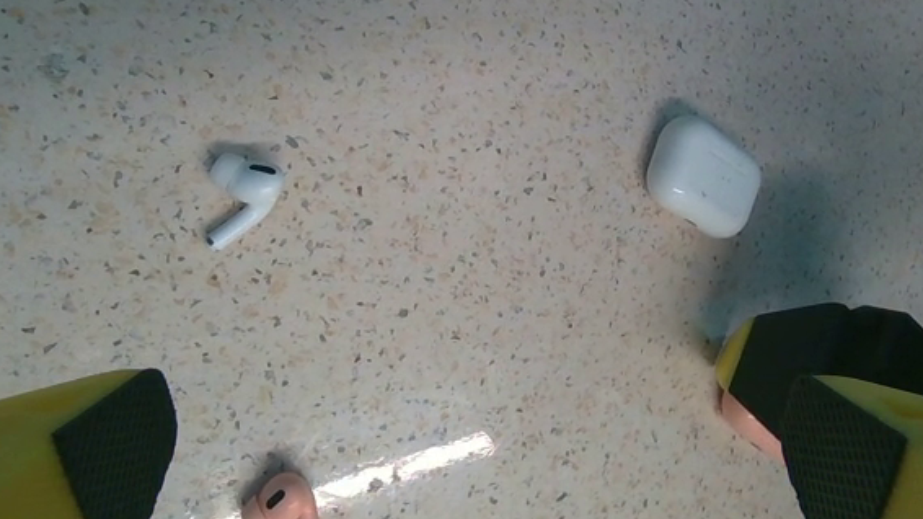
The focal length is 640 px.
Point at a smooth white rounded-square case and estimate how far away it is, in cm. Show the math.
Position in the image: (703, 175)
Edges: (678, 216), (728, 138)
Size in pixels = √((728 − 678)² + (216 − 138)²) = 93 px
Physical size ≈ 4.3 cm
Distance from the camera = focal length × physical size ÷ size in pixels = 640 × 4.3 ÷ 93 = 29.6 cm
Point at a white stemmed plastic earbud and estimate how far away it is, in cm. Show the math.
Position in the image: (243, 193)
Edges: (243, 234), (247, 157)
Size in pixels = √((247 − 243)² + (234 − 157)²) = 77 px
Physical size ≈ 2.5 cm
Distance from the camera = focal length × physical size ÷ size in pixels = 640 × 2.5 ÷ 77 = 20.8 cm
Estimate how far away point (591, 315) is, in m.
0.275
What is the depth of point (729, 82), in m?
0.318
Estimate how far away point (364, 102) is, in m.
0.230
